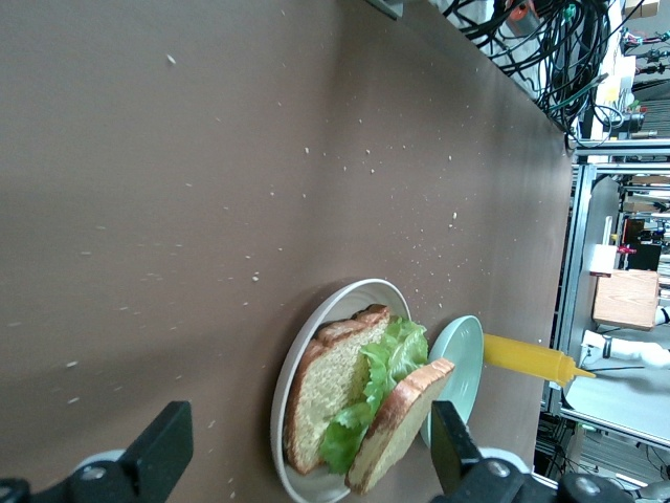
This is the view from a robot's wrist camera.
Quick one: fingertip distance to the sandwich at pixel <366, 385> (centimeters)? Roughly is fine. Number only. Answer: 17
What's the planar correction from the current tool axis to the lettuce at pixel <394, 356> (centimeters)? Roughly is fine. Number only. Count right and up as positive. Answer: (6, -5)
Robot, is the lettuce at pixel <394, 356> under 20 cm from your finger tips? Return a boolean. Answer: False
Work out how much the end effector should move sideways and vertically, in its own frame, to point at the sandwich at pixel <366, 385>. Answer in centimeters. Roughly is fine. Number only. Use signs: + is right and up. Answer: (3, -6)
